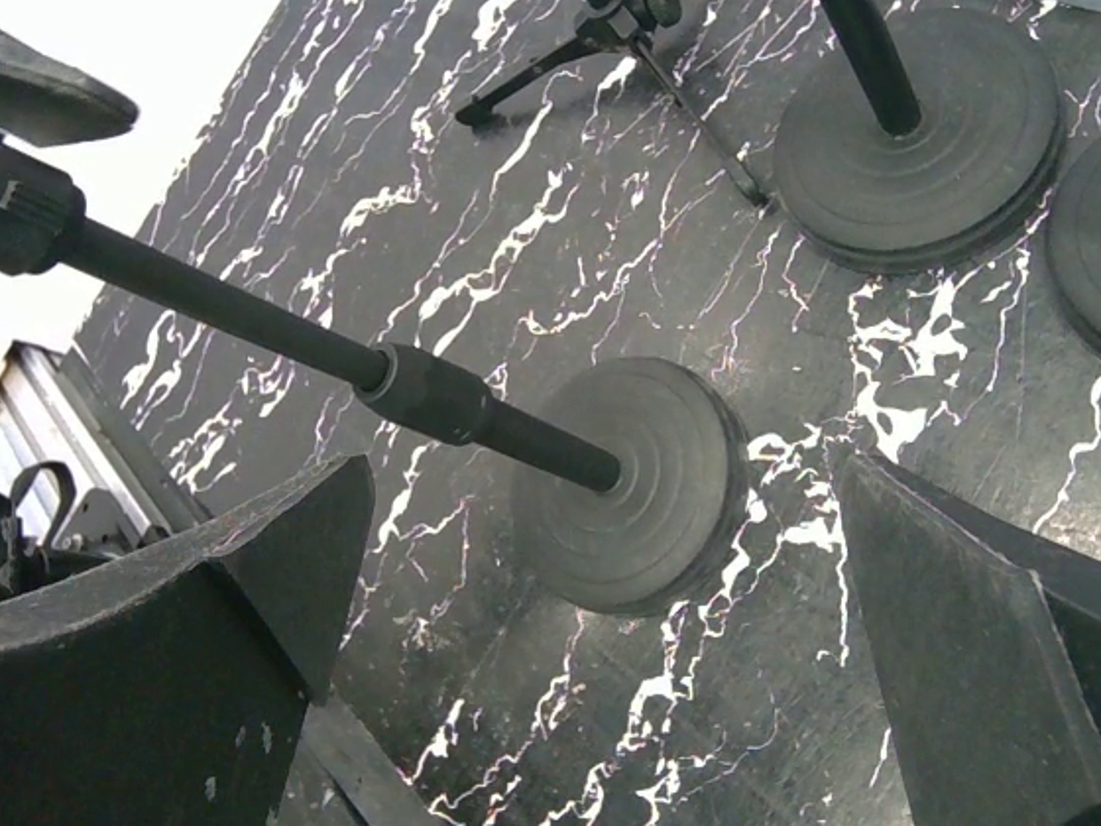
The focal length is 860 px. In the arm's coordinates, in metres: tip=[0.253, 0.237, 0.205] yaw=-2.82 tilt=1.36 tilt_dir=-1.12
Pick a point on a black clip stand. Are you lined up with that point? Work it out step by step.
Black clip stand: pixel (917, 148)
Where the gripper would land if lowered vertically: (883, 618)
Gap right in the image ~ 0.046 m
Gap up in the image ~ 0.168 m
Image right, in the arm's axes = (cos(yaw), sin(yaw)) = (cos(-2.82), sin(-2.82)) = (-0.949, -0.316)
Image up, in the arm's axes = (-sin(yaw), cos(yaw)) = (0.316, -0.949)
Move = gap right * image right + gap up * image up = 0.046 * (-0.949, -0.316) + 0.168 * (0.316, -0.949) = (0.009, -0.174) m
Target = tip + move = (0.253, 0.237) + (0.009, -0.174) = (0.262, 0.063) m
Length of the move = sqrt(0.009**2 + (-0.174)**2) = 0.174 m
Lined up (within 0.02 m)? 0.174 >= 0.02, so no
